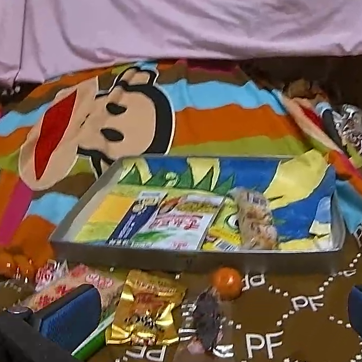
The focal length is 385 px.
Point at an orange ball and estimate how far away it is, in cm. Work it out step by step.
Pixel: (226, 280)
Opposite edges: (218, 269), (238, 296)
Size in pixels = √((238 − 218)² + (296 − 269)²) = 34 px
Real size ≈ 3.5 cm
Distance from the camera = focal length × real size ÷ size in pixels = 385 × 3.5 ÷ 34 = 39.6 cm
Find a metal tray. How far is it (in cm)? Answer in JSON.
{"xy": [190, 255], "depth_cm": 41.0}
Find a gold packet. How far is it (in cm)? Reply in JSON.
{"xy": [146, 306], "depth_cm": 34.8}
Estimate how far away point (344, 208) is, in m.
0.47
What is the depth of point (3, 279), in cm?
38.8
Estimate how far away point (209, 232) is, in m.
0.47
